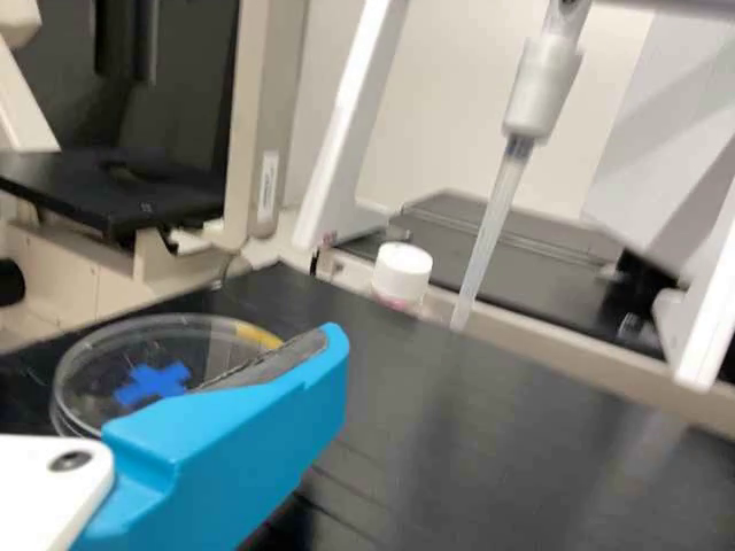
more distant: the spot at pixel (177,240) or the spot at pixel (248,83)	The spot at pixel (177,240)
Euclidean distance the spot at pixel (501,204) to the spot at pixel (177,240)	26 cm
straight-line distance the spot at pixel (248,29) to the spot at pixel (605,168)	44 cm
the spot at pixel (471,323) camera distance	40 cm
